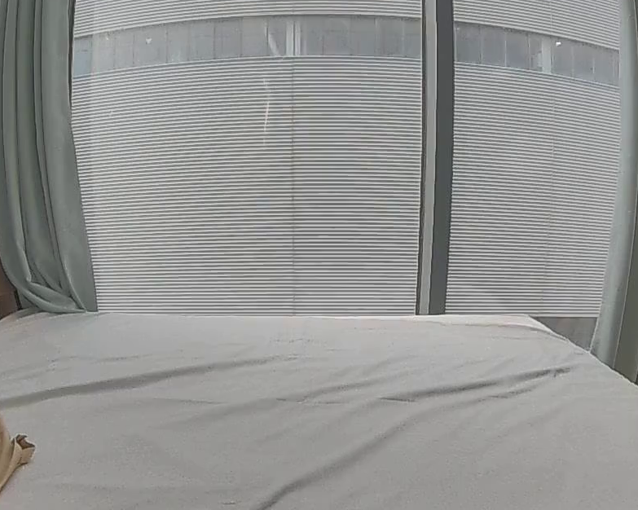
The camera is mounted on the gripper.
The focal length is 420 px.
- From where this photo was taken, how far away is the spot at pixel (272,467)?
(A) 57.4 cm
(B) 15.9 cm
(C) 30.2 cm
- (A) 57.4 cm
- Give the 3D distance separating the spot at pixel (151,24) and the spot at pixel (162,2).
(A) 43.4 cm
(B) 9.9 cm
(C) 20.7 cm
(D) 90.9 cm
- (B) 9.9 cm
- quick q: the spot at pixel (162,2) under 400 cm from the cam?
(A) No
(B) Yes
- (B) Yes
